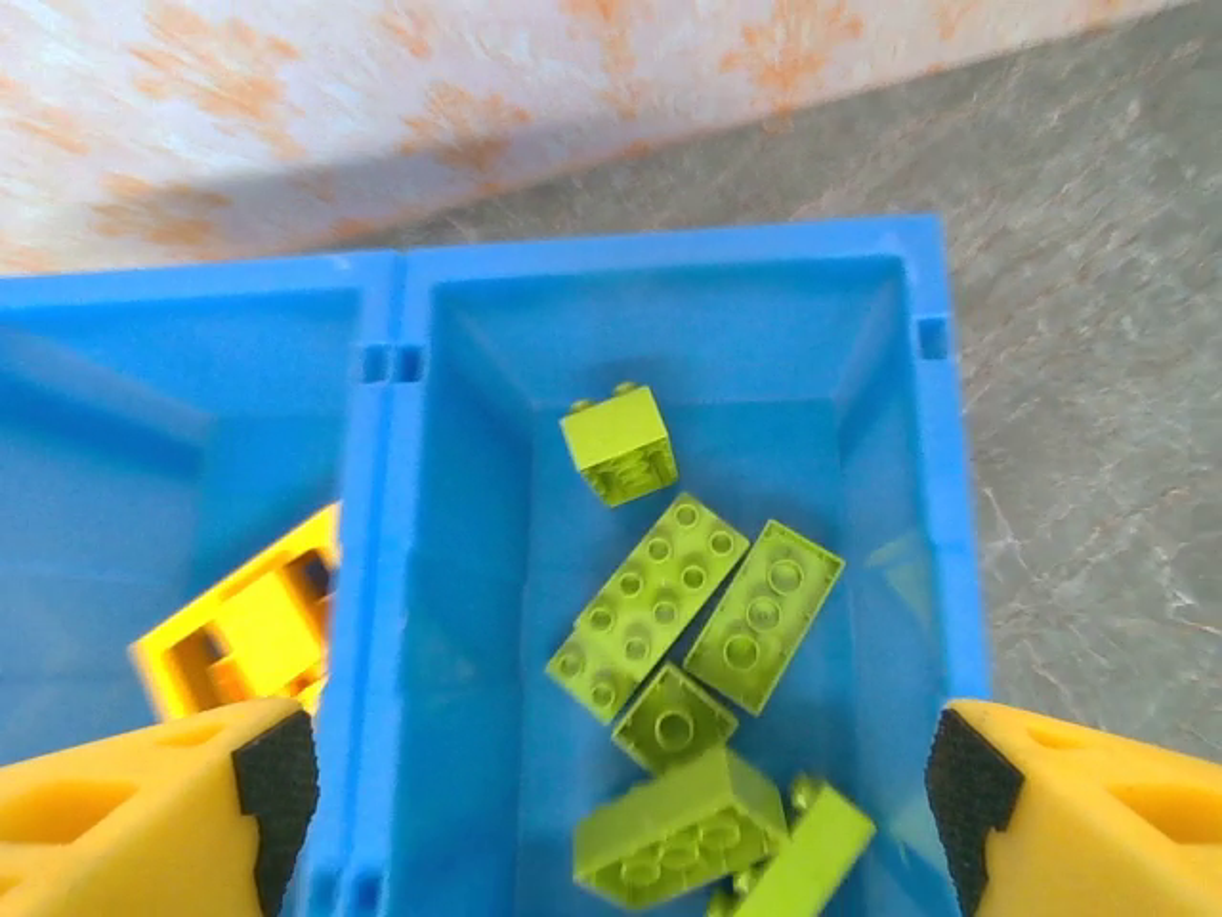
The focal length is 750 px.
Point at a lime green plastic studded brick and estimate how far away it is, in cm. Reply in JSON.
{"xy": [760, 619], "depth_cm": 27.2}
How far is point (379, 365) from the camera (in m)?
0.214
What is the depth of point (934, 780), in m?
0.093
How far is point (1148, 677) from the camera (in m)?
0.264
